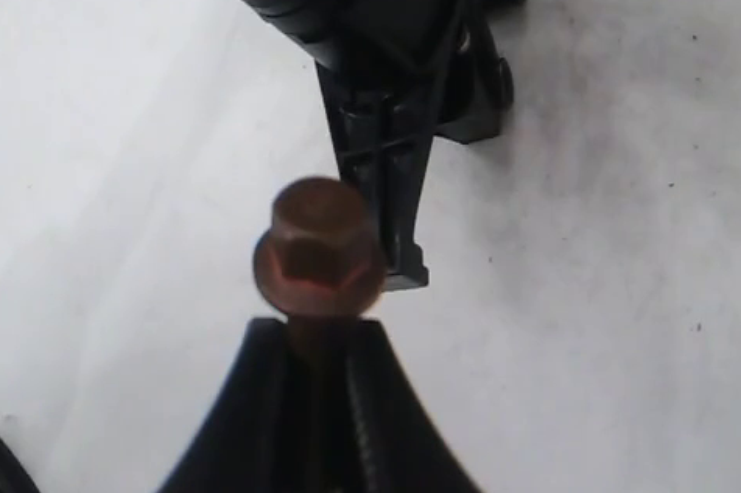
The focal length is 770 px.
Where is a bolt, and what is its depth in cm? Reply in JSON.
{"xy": [319, 248], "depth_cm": 9.3}
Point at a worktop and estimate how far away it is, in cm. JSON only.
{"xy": [662, 271], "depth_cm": 28.2}
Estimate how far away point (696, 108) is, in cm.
28.5
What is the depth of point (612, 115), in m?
0.301
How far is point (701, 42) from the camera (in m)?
0.288
